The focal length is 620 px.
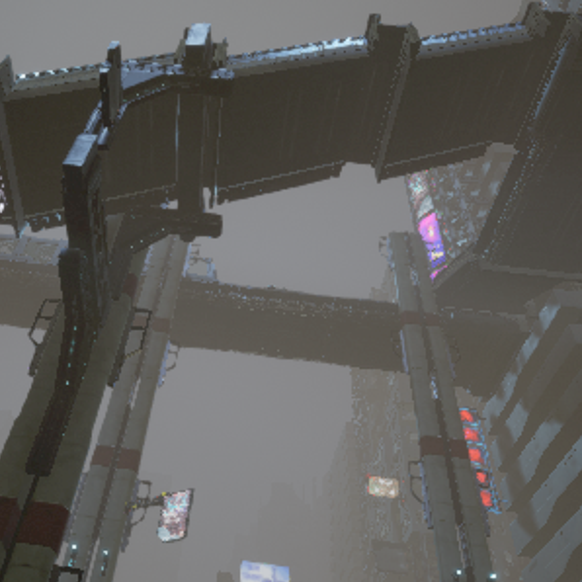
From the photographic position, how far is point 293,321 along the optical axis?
40362 millimetres

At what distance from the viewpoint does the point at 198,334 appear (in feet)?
135

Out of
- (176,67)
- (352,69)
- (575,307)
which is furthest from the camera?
(575,307)

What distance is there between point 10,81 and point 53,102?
1.50 metres

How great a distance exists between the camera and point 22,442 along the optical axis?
15.5 m

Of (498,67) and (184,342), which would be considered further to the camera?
(184,342)

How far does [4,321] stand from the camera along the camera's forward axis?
40725 mm

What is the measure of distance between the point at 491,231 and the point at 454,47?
10.6m

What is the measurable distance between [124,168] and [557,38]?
1795cm

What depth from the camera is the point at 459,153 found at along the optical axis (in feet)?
95.8

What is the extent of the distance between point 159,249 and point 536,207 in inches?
838

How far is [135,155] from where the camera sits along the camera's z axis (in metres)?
22.0

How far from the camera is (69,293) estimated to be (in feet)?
53.4

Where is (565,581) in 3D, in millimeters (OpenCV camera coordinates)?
(14286, 15597, 35286)

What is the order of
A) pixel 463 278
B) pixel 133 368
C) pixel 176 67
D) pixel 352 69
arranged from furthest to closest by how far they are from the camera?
pixel 463 278, pixel 133 368, pixel 352 69, pixel 176 67

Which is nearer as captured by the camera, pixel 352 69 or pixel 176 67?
pixel 176 67

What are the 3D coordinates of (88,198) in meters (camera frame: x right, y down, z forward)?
(-5.19, -2.34, 15.39)

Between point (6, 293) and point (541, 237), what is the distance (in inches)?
1236

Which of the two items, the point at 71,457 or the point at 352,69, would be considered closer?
the point at 71,457

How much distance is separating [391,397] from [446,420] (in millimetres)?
46491

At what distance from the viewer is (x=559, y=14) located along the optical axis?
2680cm

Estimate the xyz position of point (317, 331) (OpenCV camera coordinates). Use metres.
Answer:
(1.38, 2.65, 40.89)

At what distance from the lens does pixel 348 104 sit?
24855 mm
